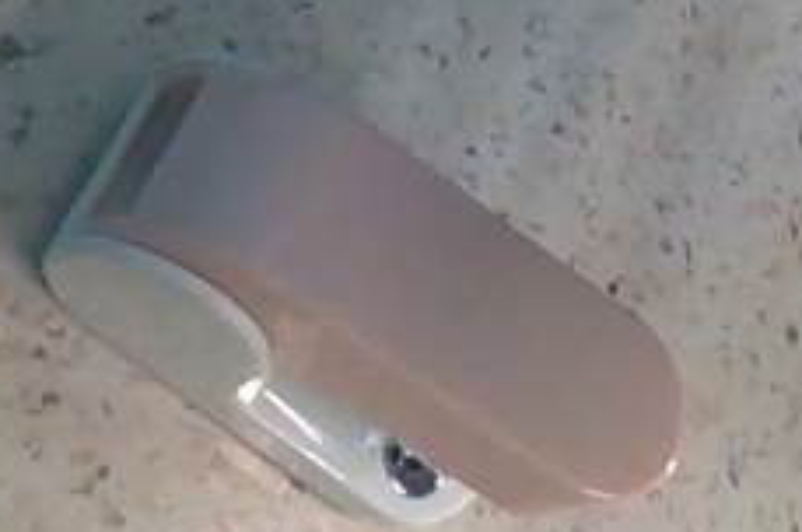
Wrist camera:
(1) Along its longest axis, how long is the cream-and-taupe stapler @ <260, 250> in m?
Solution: Approximately 0.062 m
